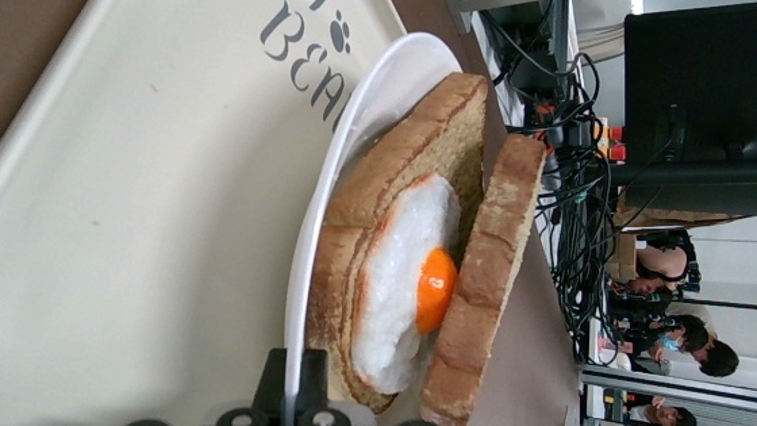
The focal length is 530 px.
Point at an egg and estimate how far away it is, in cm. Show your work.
Pixel: (407, 271)
Edges: (368, 383), (446, 179)
Span in pixels = √((446 − 368)² + (383 − 179)²) = 218 px
Real span ≈ 8.5 cm
Depth = focal length × real span ÷ span in pixels = 530 × 8.5 ÷ 218 = 20.7 cm
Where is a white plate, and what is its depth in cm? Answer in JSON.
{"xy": [419, 60], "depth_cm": 21.1}
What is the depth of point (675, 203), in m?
0.98
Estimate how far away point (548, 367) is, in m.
0.83
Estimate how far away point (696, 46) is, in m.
0.79
